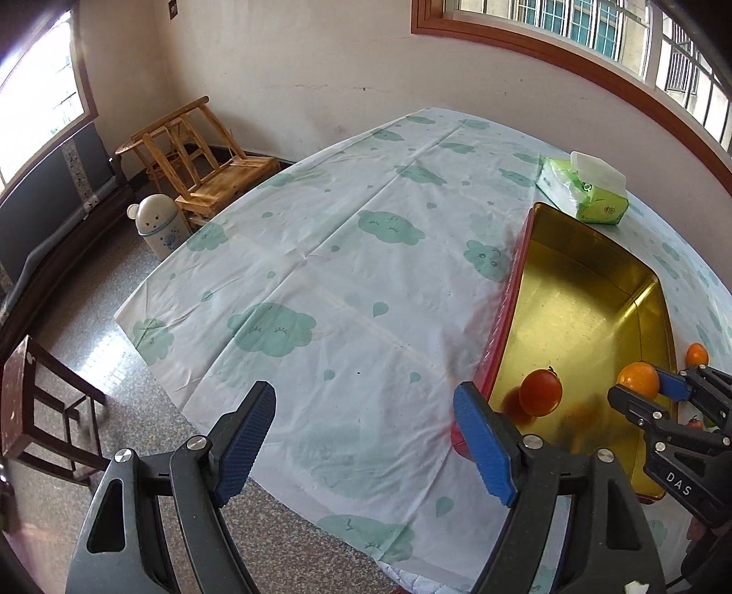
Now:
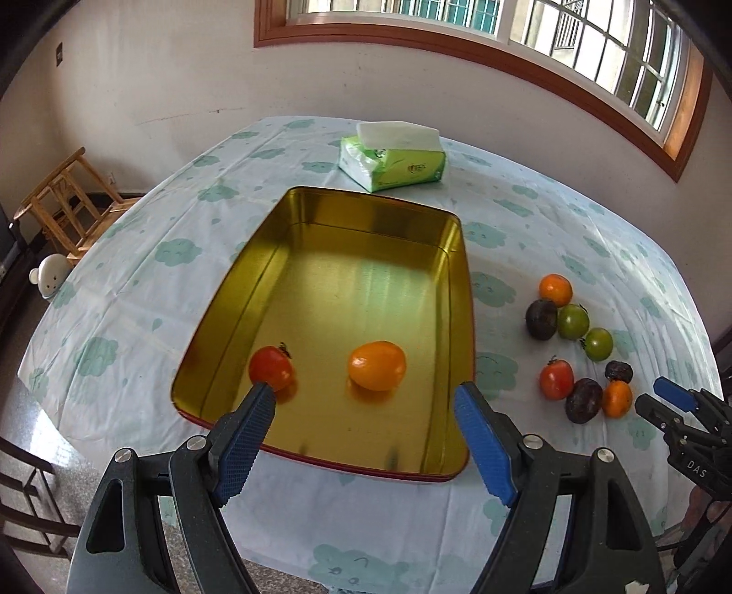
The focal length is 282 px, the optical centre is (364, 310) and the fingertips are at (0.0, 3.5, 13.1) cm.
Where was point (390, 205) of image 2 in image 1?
[610, 247]
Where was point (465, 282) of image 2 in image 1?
[667, 342]
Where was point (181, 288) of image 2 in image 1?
[408, 272]
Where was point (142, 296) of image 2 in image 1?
[349, 268]
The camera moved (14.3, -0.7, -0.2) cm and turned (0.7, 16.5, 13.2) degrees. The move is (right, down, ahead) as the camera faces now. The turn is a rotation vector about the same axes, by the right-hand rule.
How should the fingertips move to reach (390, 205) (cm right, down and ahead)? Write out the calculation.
In image 1: (610, 247)
Lens distortion: too large to triangulate
Depth ~ 26.4 cm
Right of the camera ~ 2.6 cm
Down from the camera ~ -10.4 cm
Offset = (right, down, depth) - fingertips = (2.6, -10.4, 26.4) - (0.0, 3.5, 13.1) = (2.6, -13.9, 13.3) cm
Would the fingertips close on that exact spot? no
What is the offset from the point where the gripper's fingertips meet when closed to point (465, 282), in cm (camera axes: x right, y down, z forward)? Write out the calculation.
In image 1: (667, 342)
Lens distortion: too large to triangulate
Depth ~ 20.9 cm
Right of the camera ~ 7.8 cm
Down from the camera ~ -2.2 cm
Offset = (right, down, depth) - fingertips = (7.8, -2.2, 20.9) - (0.0, 3.5, 13.1) = (7.8, -5.7, 7.8) cm
Would the fingertips close on that exact spot? no
